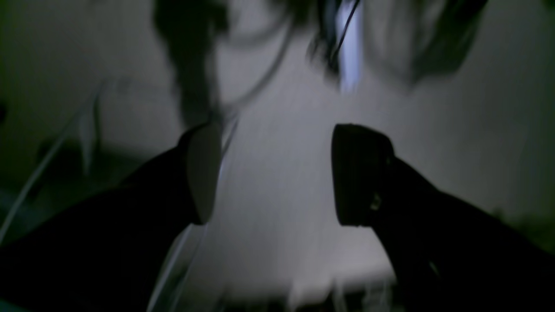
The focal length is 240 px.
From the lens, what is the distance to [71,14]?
0.177 meters
